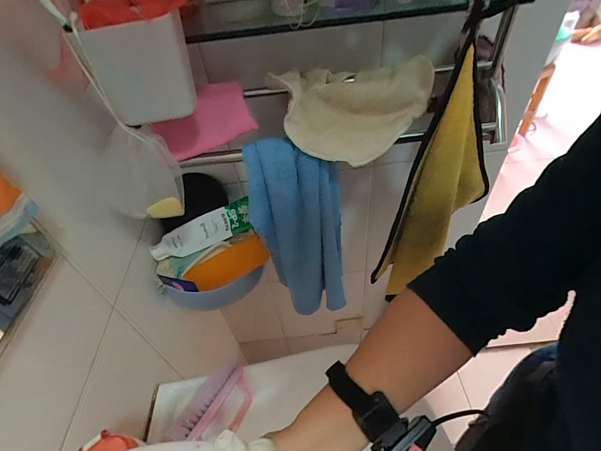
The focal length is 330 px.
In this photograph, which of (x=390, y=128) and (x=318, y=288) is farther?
(x=318, y=288)

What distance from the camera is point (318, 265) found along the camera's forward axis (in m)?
0.55

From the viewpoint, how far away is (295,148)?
15.84 inches

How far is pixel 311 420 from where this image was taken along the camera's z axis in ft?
1.03

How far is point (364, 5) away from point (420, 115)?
0.515 feet

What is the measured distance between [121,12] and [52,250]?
0.792 feet

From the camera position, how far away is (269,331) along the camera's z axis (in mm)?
1067

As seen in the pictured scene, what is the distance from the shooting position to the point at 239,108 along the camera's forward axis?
0.41 metres

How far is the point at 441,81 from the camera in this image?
1.429 feet

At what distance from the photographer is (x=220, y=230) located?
0.57 metres

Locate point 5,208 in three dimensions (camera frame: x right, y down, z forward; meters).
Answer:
(-0.246, -0.014, 0.276)

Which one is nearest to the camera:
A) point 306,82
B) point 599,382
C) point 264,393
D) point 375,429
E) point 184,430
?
point 599,382

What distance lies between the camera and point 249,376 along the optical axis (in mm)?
538

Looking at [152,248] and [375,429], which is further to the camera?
[152,248]

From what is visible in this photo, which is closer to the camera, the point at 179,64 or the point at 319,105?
the point at 179,64

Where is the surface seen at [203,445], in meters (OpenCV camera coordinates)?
(-0.072, 0.163, 0.244)

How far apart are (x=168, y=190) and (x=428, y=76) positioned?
0.36 m

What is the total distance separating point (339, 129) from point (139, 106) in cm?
22.6

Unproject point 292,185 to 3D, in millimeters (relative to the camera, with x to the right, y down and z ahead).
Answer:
(-11, -52, 428)

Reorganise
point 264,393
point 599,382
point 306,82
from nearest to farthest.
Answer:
point 599,382 < point 306,82 < point 264,393

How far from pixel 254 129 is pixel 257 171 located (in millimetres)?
52

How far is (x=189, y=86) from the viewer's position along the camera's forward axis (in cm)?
32.8

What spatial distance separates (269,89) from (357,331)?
2.837 feet
